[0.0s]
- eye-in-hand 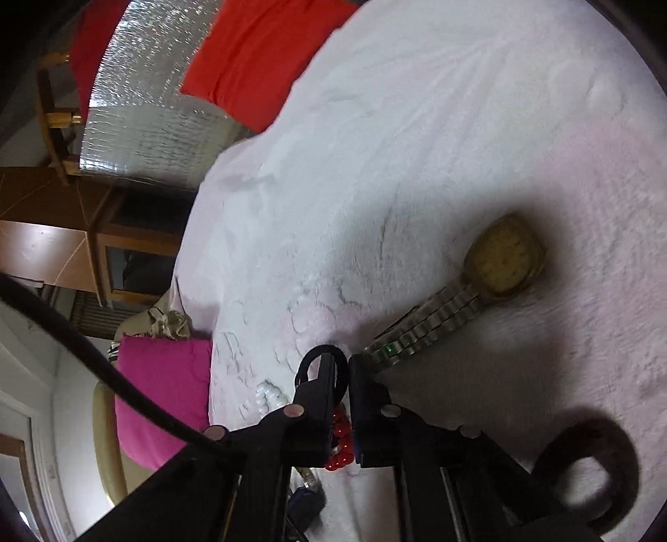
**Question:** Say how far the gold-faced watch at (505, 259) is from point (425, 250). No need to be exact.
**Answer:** Approx. 37mm

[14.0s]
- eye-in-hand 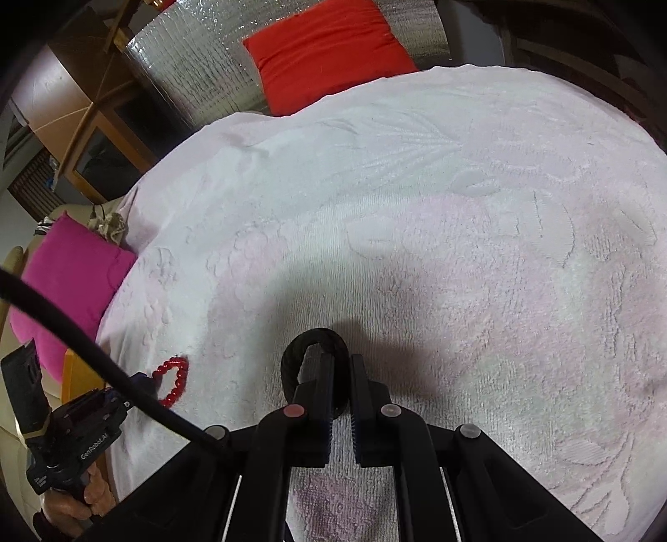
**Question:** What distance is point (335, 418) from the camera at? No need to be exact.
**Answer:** Approx. 117mm

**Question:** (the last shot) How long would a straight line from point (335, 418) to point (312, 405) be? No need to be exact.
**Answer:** Approx. 45mm

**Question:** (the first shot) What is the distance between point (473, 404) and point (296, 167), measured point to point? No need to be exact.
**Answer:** Approx. 233mm

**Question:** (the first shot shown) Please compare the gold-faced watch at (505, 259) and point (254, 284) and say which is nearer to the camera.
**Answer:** The gold-faced watch at (505, 259)

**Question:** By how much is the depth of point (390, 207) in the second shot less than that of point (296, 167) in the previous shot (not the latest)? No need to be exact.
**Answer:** 52mm

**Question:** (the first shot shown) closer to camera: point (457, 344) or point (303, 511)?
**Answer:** Point (457, 344)

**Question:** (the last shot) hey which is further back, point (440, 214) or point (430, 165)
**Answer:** Point (430, 165)

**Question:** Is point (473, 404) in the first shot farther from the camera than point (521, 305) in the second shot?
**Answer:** No

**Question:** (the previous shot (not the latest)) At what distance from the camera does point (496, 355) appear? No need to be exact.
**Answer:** Approx. 72mm

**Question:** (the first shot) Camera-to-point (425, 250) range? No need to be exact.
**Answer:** Approx. 99mm

